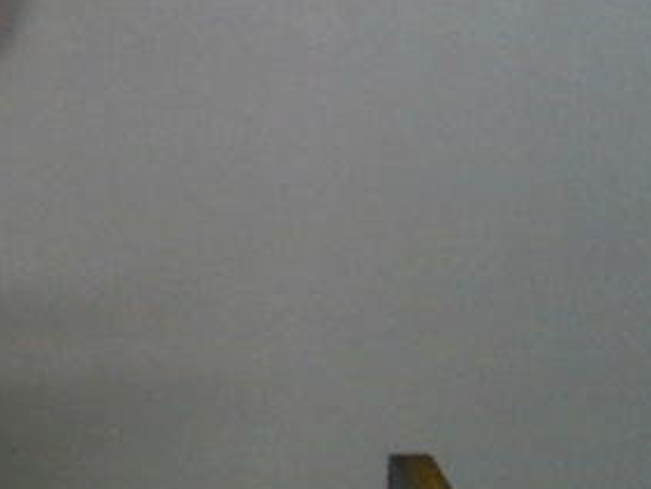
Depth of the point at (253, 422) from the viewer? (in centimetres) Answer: 62
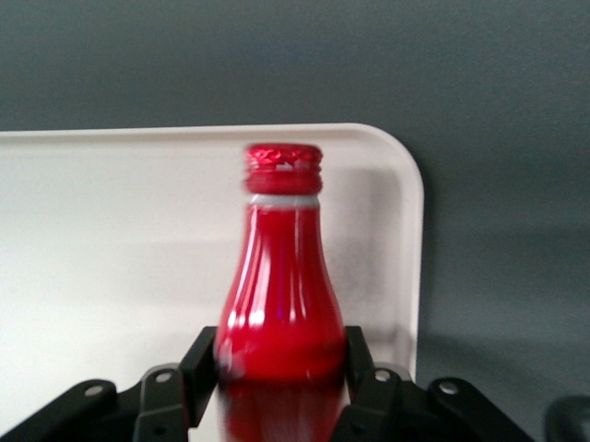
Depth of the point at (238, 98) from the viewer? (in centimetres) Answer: 20
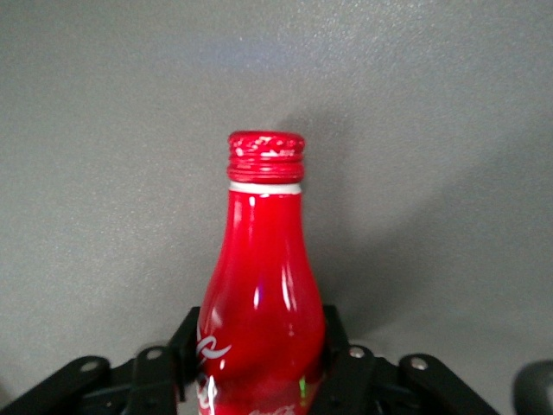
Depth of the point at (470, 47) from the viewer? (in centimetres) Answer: 13
